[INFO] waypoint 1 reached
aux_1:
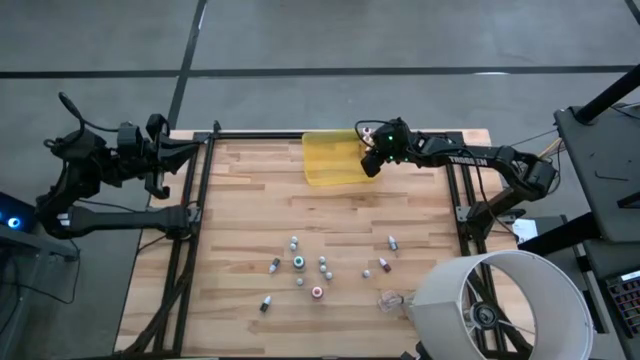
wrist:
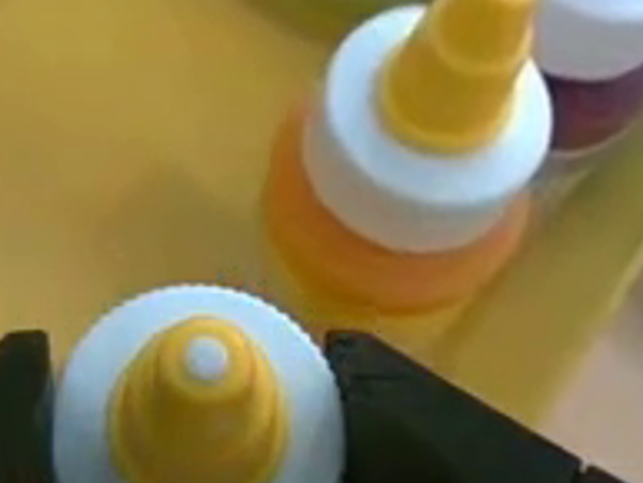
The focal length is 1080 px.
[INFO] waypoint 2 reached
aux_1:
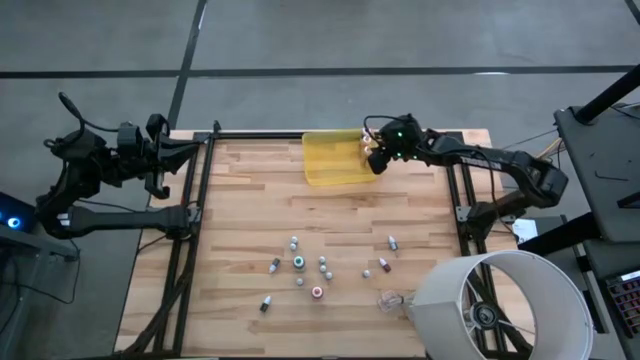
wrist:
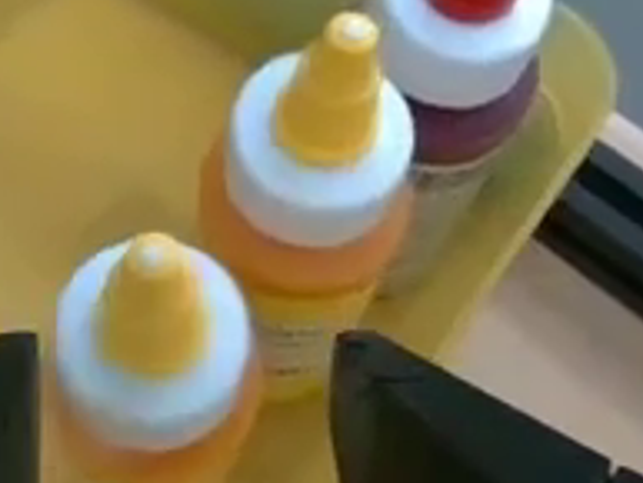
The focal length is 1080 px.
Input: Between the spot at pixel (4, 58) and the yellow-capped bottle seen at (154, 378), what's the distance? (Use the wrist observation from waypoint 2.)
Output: 15.6 centimeters
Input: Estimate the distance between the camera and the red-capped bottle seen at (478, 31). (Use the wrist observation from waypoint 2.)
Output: 17.7 centimeters
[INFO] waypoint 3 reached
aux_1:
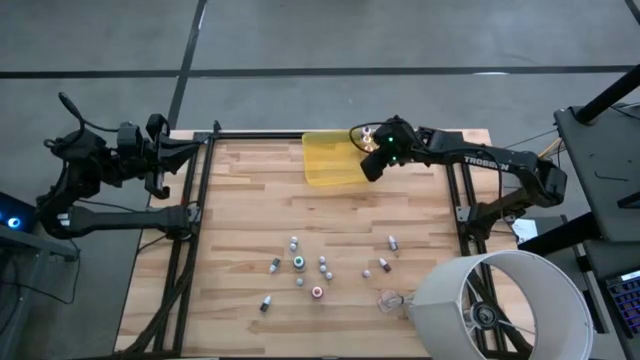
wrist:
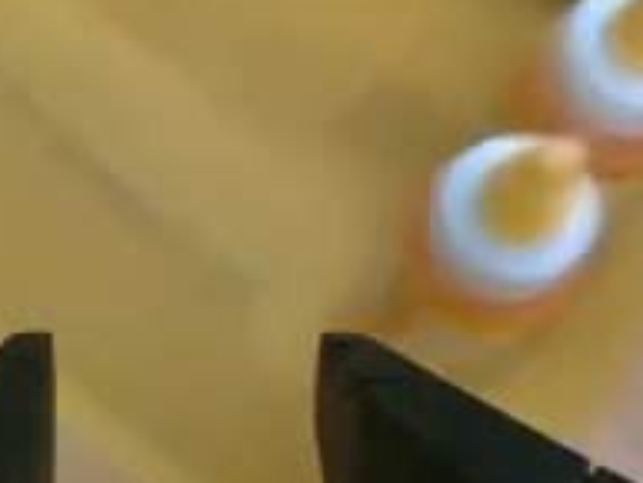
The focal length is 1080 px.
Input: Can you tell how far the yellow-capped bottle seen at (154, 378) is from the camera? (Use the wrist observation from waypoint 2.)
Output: 14.4 centimeters
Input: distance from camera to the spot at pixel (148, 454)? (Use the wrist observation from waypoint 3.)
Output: 27.8 centimeters
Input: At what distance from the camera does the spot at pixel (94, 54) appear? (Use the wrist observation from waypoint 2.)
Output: 27.6 centimeters
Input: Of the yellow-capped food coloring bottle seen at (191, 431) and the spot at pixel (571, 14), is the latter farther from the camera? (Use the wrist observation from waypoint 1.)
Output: yes
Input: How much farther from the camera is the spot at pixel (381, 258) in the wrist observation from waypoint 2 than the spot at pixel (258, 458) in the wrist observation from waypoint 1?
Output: 8.5 centimeters
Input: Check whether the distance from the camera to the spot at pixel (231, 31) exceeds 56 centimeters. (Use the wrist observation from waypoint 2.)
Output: no
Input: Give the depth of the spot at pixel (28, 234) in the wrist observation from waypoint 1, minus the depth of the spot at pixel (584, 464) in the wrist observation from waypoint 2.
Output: 13.5 centimeters
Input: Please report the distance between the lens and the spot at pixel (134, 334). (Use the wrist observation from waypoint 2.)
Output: 14.2 centimeters
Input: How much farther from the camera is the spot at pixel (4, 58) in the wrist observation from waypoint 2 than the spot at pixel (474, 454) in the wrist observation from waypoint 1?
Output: 18.7 centimeters
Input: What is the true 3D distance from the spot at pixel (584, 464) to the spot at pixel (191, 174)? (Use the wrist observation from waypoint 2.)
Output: 19.1 centimeters
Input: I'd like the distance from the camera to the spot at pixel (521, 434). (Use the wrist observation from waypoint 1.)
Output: 8.9 centimeters
